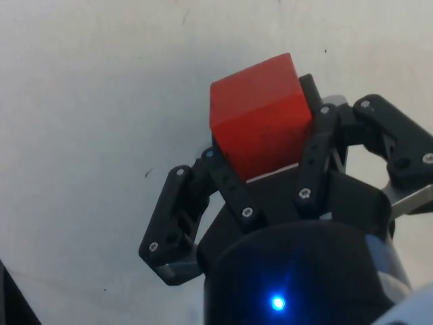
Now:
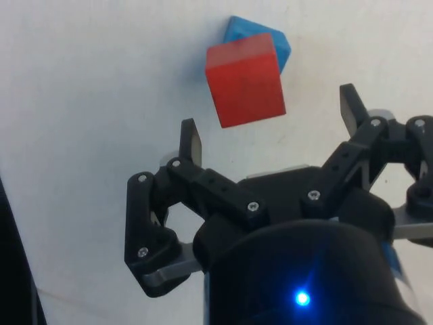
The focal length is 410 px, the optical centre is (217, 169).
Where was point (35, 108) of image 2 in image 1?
out of view
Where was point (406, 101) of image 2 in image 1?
out of view
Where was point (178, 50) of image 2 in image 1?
out of view
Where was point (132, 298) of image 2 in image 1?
[91, 245]
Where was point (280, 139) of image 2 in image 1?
[185, 17]
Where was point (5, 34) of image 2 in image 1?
out of view
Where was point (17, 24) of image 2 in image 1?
out of view
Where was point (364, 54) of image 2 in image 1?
out of view
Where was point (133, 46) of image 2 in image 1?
out of view
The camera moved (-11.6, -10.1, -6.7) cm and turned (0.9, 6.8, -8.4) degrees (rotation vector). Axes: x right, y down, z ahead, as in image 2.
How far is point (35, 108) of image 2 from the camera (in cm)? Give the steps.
In image 1: out of view, so can't triangulate
Depth ≈ 41.2 cm
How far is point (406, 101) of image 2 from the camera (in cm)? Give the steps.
In image 1: out of view, so can't triangulate
Depth ≈ 39.9 cm
